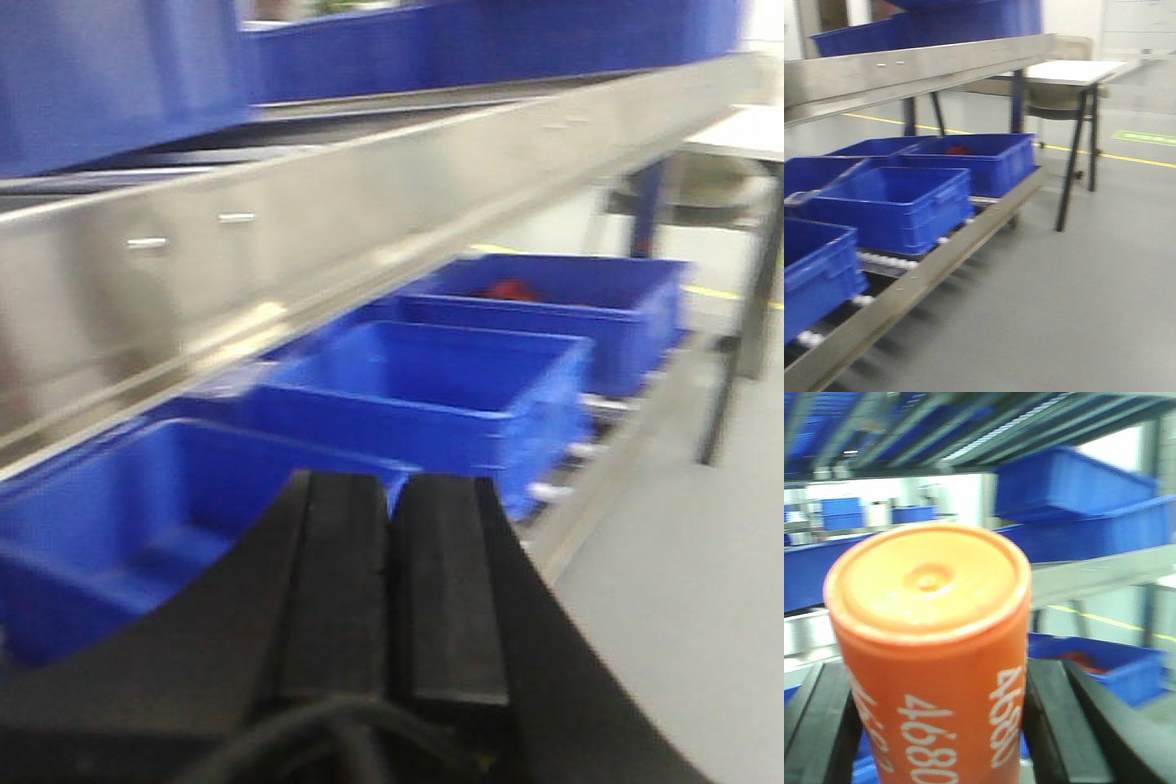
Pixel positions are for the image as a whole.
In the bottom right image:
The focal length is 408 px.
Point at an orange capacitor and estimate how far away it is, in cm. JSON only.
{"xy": [929, 664], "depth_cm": 7.6}
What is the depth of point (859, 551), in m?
0.10
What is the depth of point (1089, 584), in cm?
121.0
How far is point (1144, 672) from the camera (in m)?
1.52
